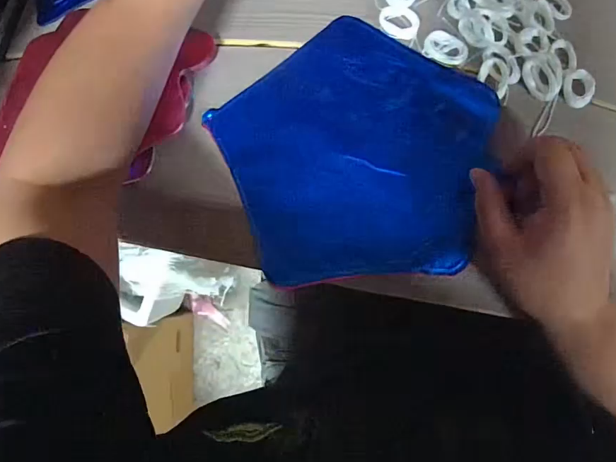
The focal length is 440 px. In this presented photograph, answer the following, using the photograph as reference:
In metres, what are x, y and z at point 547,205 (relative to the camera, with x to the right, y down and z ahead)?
(0.154, -0.018, 0.250)

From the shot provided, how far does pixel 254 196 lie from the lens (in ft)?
1.18

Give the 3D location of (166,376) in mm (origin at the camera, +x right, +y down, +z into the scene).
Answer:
(-337, 342, 957)

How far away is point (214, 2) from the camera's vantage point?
15.51 inches

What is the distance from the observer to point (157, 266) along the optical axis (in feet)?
2.32

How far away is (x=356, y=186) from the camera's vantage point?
0.35m

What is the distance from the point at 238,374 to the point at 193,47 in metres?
0.97

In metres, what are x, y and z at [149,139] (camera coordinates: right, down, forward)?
(-0.146, -0.086, 0.381)

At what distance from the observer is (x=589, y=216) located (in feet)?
0.76

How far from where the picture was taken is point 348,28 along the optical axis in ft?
1.21

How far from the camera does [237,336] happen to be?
3.847 ft

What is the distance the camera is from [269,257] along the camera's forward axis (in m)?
0.35

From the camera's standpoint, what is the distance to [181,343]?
1.05 metres
